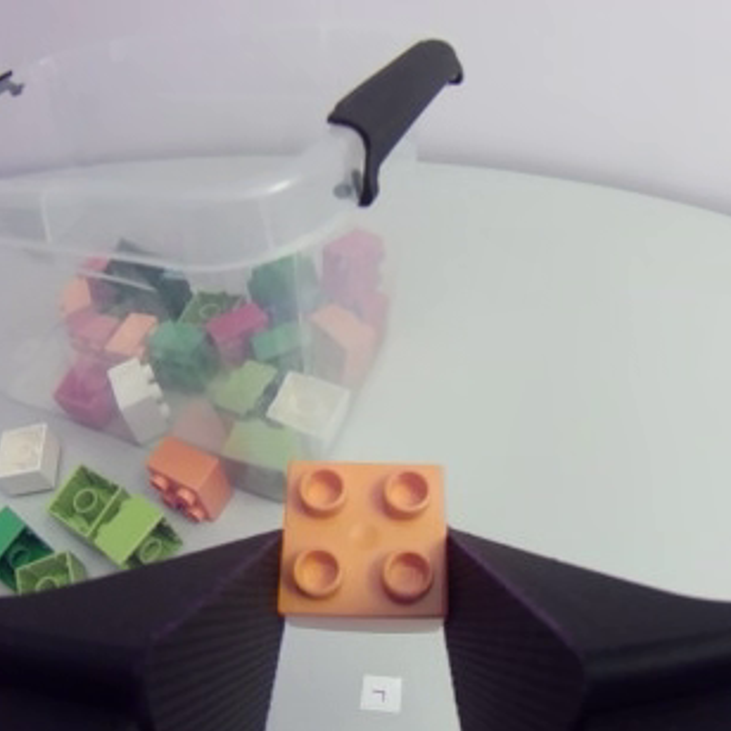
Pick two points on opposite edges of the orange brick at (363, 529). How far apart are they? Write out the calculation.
True span ≈ 2.8 cm
Endpoints: (363, 463), (363, 618)
Apparent span = 618 − 463 = 155 px
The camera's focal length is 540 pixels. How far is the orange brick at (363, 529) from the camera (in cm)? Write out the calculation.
Distance = focal length × true span / apparent span = 540 × 2.8 / 155 = 9.8 cm
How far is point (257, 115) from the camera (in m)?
0.264
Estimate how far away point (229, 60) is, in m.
0.246
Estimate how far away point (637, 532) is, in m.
0.241
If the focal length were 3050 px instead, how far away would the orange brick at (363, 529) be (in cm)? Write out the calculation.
Distance = focal length × true span / apparent span = 3050 × 2.8 / 155 = 55.1 cm
